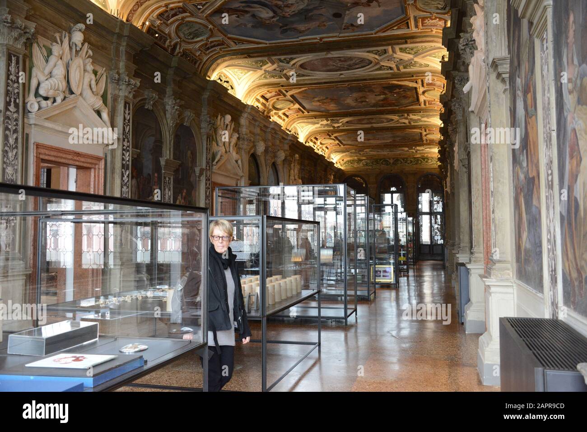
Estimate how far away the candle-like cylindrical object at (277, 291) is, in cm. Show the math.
Edge pixels: (276, 281), (277, 301)
Physical size ~ 23.7 cm
Size in the image = sqrt((277 - 276)**2 + (301 - 281)**2) = 20 px
Focal length ~ 520 px
Depth = focal length * physical size / size in the image = 520 * 23.7 / 20 = 616.2 cm
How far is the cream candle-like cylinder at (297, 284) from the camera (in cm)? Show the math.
Edge pixels: (295, 275), (297, 294)
Physical size ~ 25.4 cm
Size in the image = sqrt((297 - 295)**2 + (294 - 275)**2) = 19 px
Depth = focal length * physical size / size in the image = 520 * 25.4 / 19 = 695.2 cm
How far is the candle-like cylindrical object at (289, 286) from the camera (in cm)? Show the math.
Edge pixels: (289, 277), (290, 296)
Physical size ~ 24.2 cm
Size in the image = sqrt((290 - 289)**2 + (296 - 277)**2) = 19 px
Depth = focal length * physical size / size in the image = 520 * 24.2 / 19 = 662.3 cm
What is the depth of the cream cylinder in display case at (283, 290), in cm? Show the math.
Edge pixels: (282, 278), (283, 299)
Physical size ~ 24.6 cm
Size in the image = sqrt((283 - 282)**2 + (299 - 278)**2) = 21 px
Depth = focal length * physical size / size in the image = 520 * 24.6 / 21 = 609.1 cm
